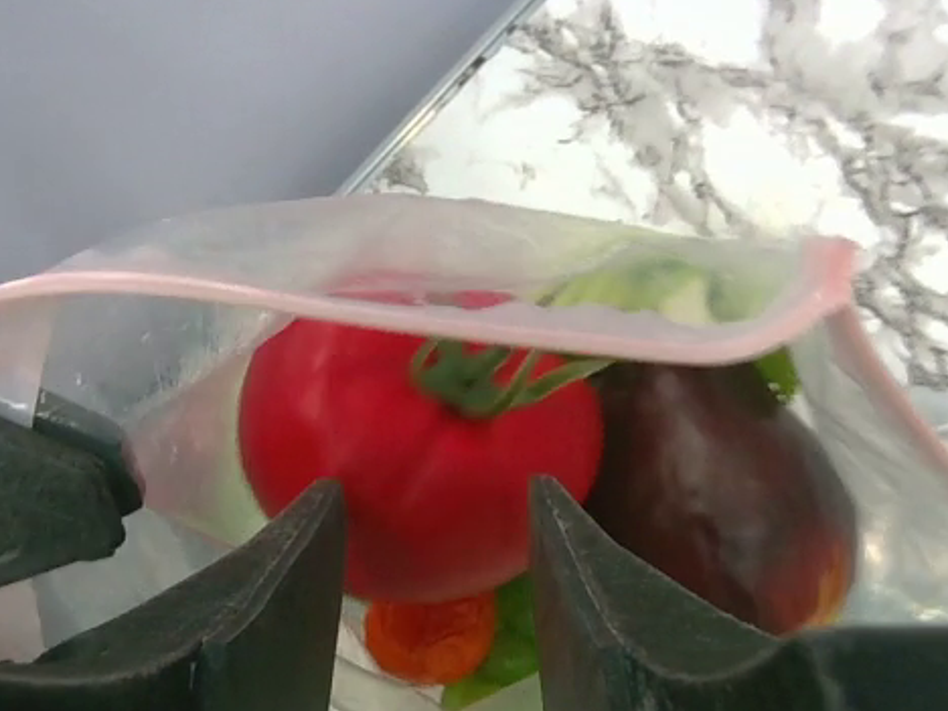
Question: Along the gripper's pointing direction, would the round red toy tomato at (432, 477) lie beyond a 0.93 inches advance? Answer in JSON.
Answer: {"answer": false}

